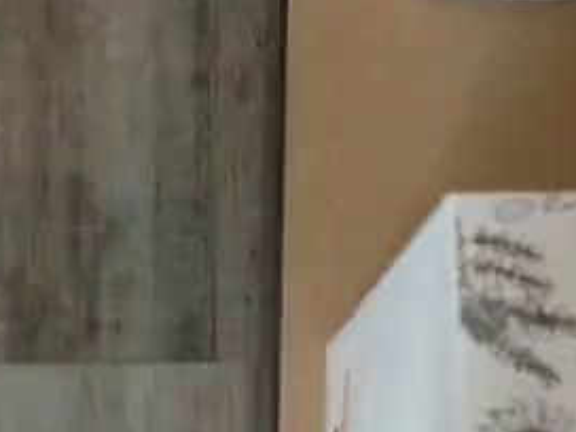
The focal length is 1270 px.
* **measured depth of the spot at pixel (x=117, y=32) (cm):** 44
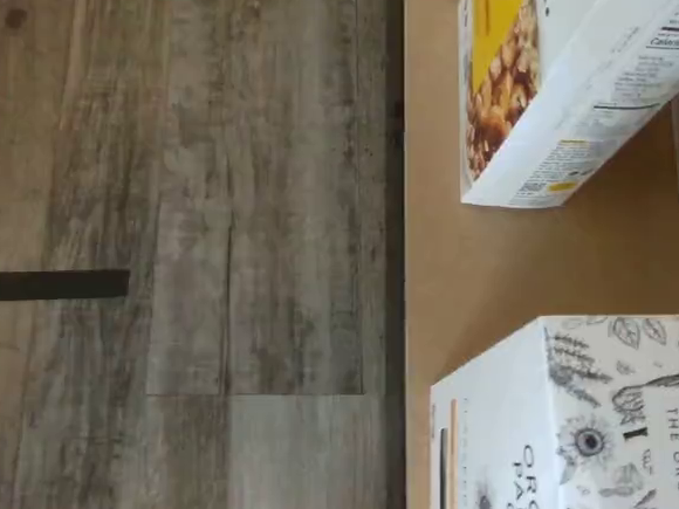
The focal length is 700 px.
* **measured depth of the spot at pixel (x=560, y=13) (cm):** 26
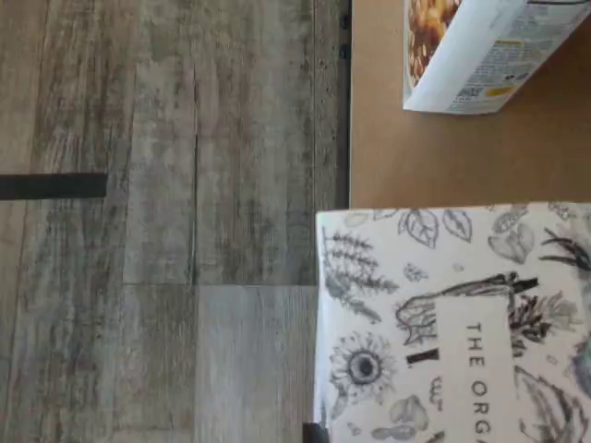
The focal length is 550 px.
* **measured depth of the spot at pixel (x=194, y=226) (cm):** 40
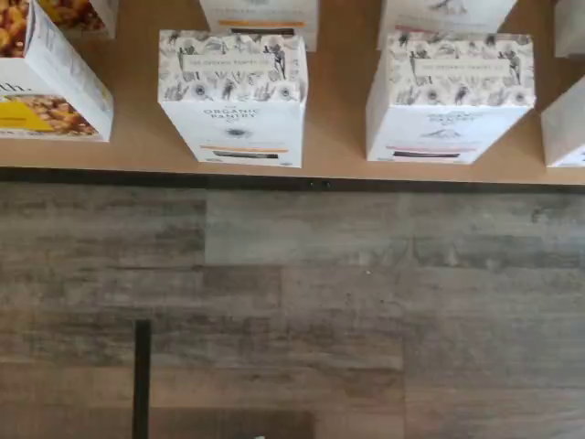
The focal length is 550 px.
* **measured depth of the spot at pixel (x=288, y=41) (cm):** 46
